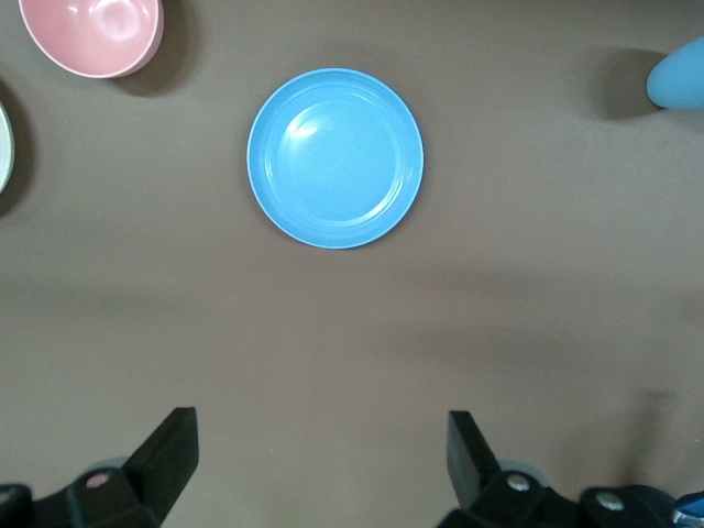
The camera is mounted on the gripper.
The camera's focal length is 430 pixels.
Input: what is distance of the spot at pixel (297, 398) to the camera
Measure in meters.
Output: 0.568 meters
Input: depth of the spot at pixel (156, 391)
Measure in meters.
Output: 0.566 meters
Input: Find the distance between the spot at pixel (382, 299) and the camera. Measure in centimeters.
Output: 53.8 centimeters
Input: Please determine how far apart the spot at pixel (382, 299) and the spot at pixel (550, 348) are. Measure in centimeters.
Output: 23.0 centimeters
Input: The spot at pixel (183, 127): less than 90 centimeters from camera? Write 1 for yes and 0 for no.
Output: 1
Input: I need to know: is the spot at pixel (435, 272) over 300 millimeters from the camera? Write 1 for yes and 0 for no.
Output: 1
